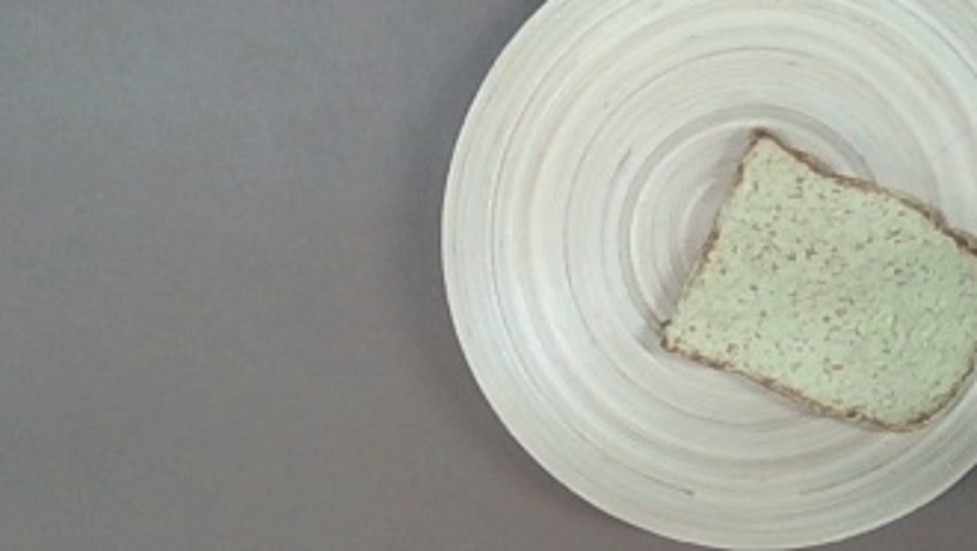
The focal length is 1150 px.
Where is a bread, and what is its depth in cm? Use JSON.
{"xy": [833, 291], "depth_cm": 55.6}
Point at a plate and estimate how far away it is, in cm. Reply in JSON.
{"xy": [812, 31], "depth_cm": 54.6}
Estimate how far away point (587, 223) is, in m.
0.571
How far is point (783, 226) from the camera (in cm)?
55.6
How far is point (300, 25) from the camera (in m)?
0.570
